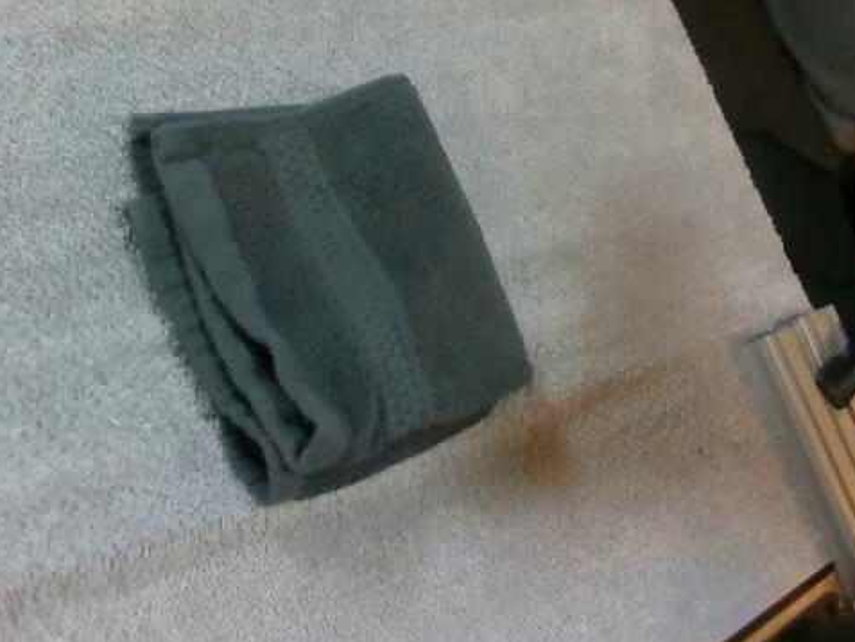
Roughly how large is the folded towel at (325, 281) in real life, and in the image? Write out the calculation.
True size ≈ 12.9 cm
Endpoints: (249, 107), (403, 459)
Size in pixels = √((403 - 249)² + (459 - 107)²) = 384 px
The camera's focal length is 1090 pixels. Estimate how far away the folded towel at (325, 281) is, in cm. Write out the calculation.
Depth = focal length × true size / size in pixels = 1090 × 12.9 / 384 = 36.6 cm
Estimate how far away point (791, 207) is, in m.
0.89
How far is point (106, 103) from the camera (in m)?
0.34
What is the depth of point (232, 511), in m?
0.33
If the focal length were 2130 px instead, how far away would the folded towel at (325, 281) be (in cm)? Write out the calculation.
Depth = focal length × true size / size in pixels = 2130 × 12.9 / 384 = 71.6 cm
